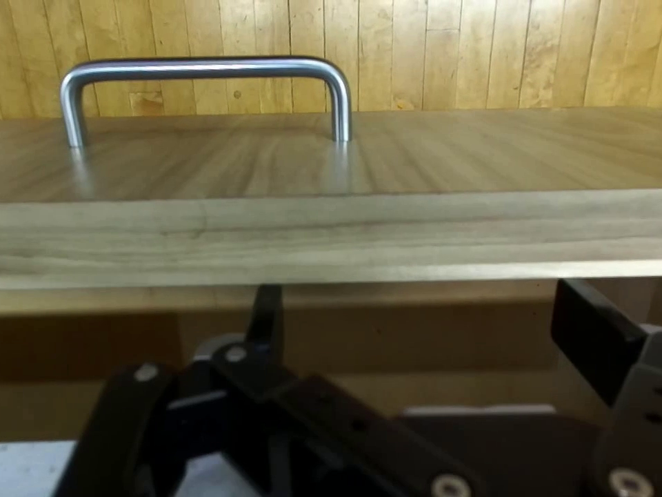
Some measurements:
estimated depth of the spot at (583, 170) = 147 mm
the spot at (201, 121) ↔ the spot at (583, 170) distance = 166 mm
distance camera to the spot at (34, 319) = 254 mm
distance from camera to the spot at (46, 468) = 134 mm
